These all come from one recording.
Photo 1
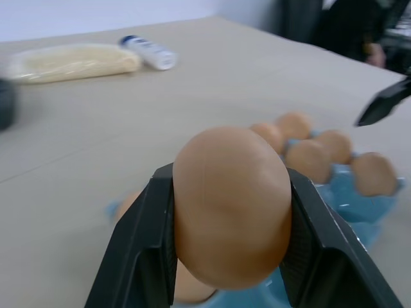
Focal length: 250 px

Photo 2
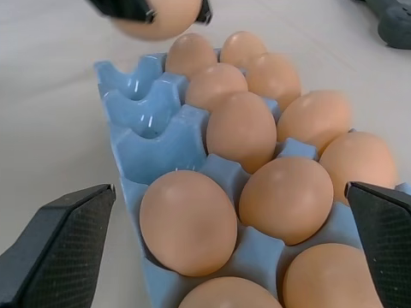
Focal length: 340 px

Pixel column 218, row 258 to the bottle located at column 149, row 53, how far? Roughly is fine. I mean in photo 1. Around 43cm
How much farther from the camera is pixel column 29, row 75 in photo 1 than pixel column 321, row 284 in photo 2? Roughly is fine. 25cm
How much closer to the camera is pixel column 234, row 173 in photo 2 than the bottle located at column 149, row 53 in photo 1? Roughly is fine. 26cm
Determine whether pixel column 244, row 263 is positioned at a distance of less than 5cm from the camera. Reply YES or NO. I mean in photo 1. NO
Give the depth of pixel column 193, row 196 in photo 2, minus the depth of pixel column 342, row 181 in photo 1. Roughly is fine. -8cm
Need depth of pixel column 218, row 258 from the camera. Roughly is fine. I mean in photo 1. Around 7cm
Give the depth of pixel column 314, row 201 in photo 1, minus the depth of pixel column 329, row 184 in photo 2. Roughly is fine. -8cm
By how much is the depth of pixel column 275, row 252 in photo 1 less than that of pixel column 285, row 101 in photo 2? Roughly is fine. 16cm
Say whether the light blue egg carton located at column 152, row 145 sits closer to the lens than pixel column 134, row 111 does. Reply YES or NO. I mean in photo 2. YES
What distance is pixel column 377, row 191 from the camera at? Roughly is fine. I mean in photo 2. Around 9cm
